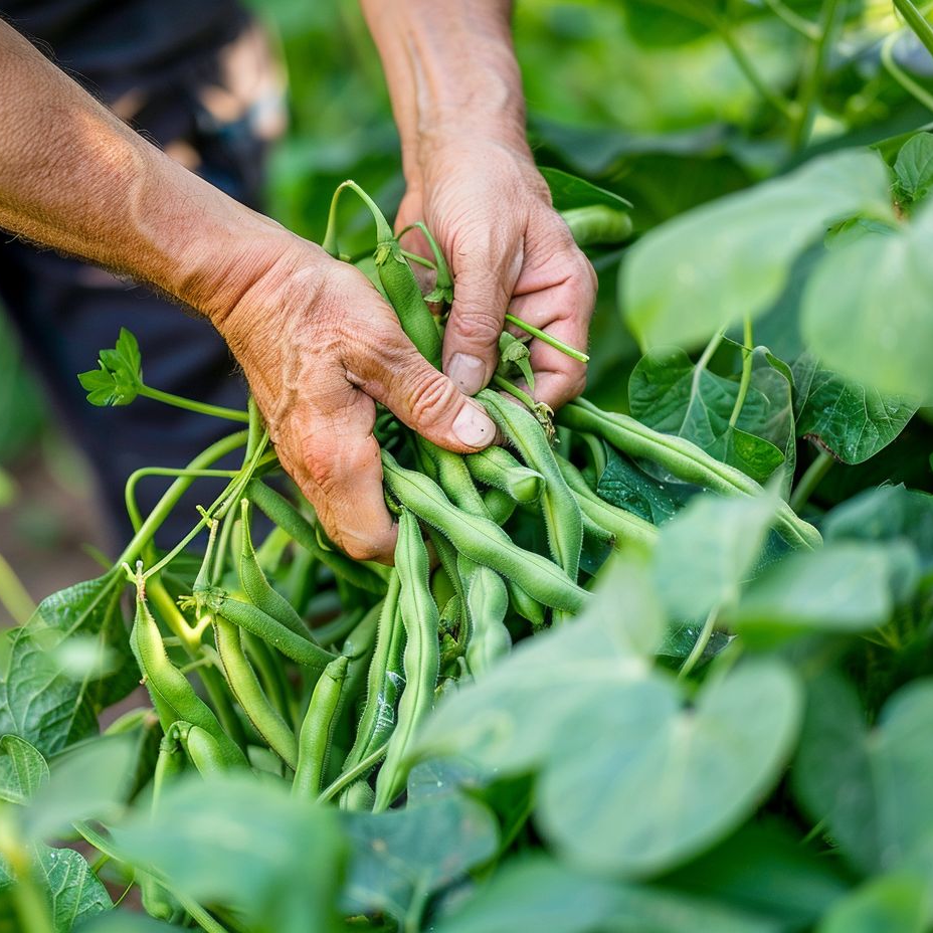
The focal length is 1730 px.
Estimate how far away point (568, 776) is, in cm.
41.4
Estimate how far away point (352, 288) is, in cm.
67.2
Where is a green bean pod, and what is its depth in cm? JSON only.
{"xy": [414, 654], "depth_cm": 58.0}
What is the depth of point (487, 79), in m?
0.829
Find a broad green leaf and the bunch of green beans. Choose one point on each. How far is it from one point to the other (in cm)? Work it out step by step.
Broad green leaf: at (668, 769), depth ~ 41.0 cm
Bunch of green beans: at (365, 623), depth ~ 66.0 cm
Difference across the image ~ 6.8 cm
Depth difference = 66.0 - 41.0 = 25.0 cm
Straight-line distance = sqrt(difference across the image**2 + depth difference**2) = sqrt(6.8**2 + 25.0**2) = 25.9 cm
